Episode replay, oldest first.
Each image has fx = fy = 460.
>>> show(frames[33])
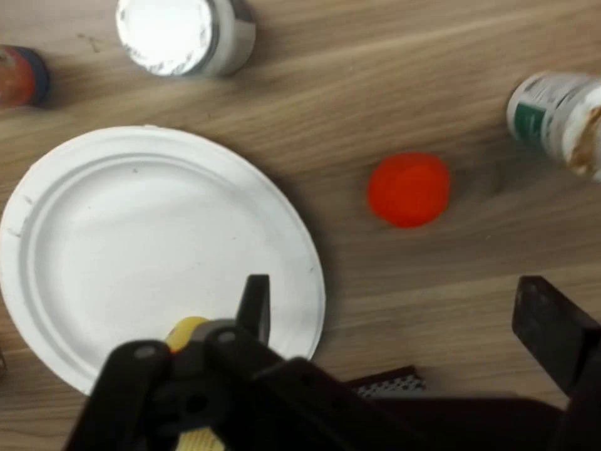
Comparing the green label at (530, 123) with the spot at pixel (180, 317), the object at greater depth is the spot at pixel (180, 317).
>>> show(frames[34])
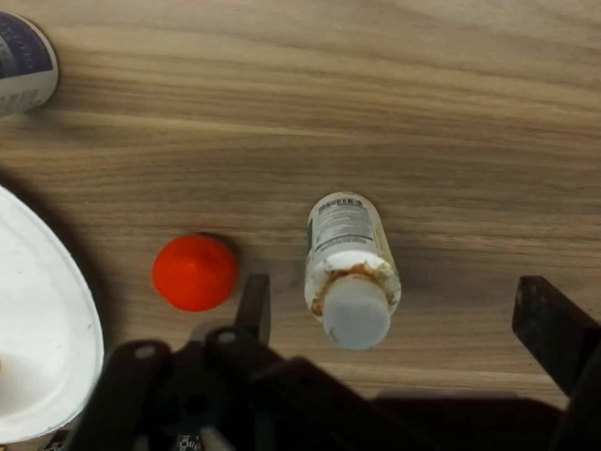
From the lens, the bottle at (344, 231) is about 21 centimeters away.
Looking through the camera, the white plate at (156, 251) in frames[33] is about 32 centimeters away.
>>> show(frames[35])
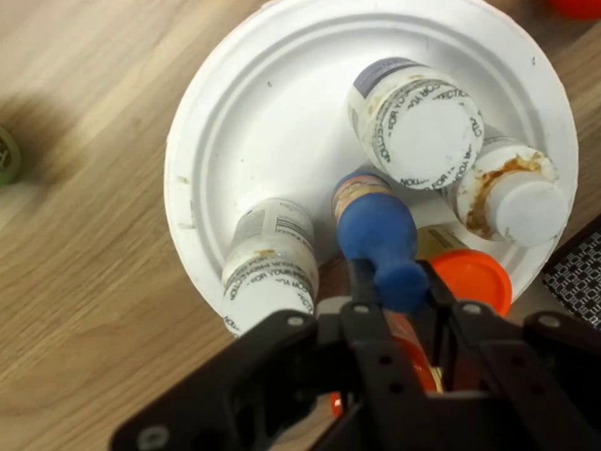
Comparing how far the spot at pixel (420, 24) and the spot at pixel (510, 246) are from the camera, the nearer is the spot at pixel (420, 24).
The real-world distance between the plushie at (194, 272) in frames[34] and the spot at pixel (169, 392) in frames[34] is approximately 13 centimeters.
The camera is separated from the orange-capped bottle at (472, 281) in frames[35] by 22 centimeters.
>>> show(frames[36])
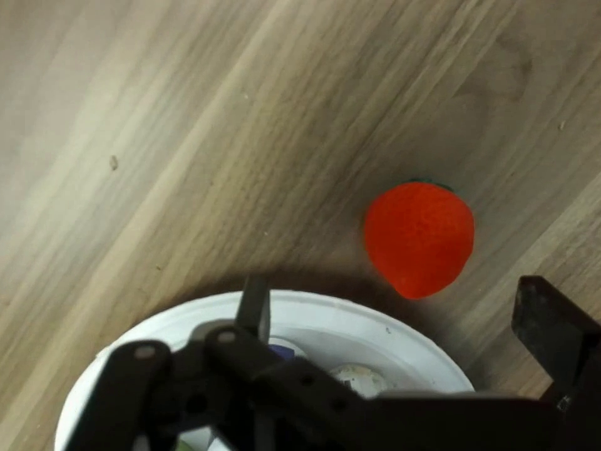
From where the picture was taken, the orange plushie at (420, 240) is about 17 centimeters away.
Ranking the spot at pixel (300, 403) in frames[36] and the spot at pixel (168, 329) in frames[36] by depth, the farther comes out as the spot at pixel (168, 329) in frames[36].
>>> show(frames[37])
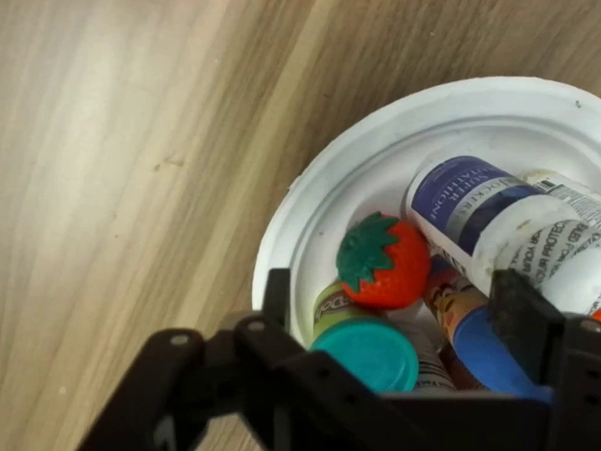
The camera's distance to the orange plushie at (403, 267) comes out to 20 centimeters.
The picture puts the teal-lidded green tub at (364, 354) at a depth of 20 centimeters.
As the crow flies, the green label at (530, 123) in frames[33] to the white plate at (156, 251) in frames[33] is 24 centimeters.
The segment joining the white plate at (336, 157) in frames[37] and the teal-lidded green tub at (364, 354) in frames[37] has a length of 9 centimeters.
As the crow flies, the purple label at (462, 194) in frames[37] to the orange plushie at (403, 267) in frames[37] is 4 centimeters.
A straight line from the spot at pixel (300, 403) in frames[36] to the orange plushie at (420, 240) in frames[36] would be 10 centimeters long.
